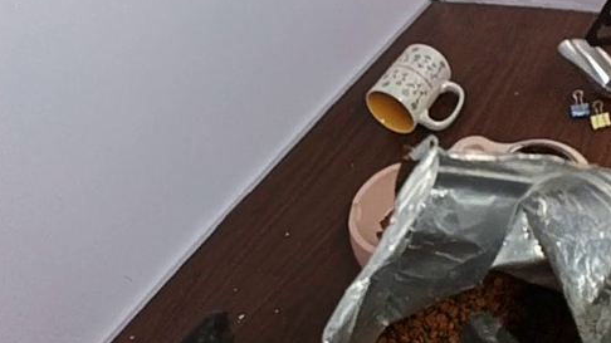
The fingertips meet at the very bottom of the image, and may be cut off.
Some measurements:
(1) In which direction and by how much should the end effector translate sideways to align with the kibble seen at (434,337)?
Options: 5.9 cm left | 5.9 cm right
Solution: 5.9 cm right
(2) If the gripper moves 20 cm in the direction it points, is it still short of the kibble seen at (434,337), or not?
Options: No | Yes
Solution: No
